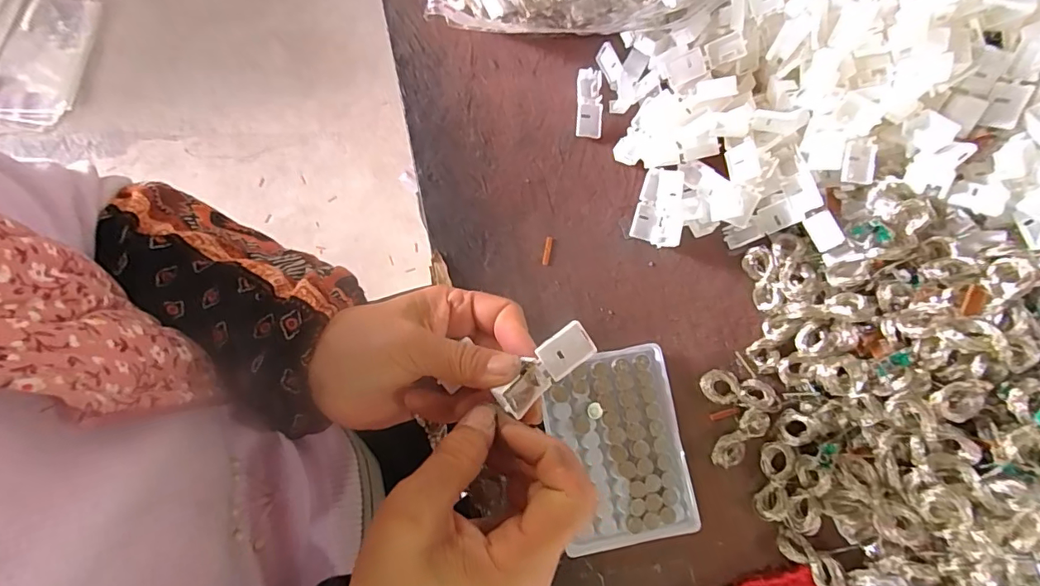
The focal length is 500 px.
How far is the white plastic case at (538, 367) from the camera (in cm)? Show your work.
Endpoints: (499, 406), (586, 331)
Physical size ≈ 5.8 cm
Size in pixels = √((586 - 499)² + (406 - 331)²) = 115 px
Distance from the camera = focal length × physical size / size in pixels = 500 × 5.8 / 115 = 25.2 cm
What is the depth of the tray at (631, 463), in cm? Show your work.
Endpoints: (598, 352), (638, 544)
Physical size ≈ 13.8 cm
Size in pixels = √((638 - 598)² + (544 - 352)²) = 196 px
Distance from the camera = focal length × physical size / size in pixels = 500 × 13.8 / 196 = 35.2 cm
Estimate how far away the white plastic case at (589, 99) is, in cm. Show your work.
Endpoints: (590, 67), (589, 138)
Physical size ≈ 5.8 cm
Size in pixels = √((590 - 589)² + (138 - 67)²) = 71 px
Distance from the camera = focal length × physical size / size in pixels = 500 × 5.8 / 71 = 40.8 cm
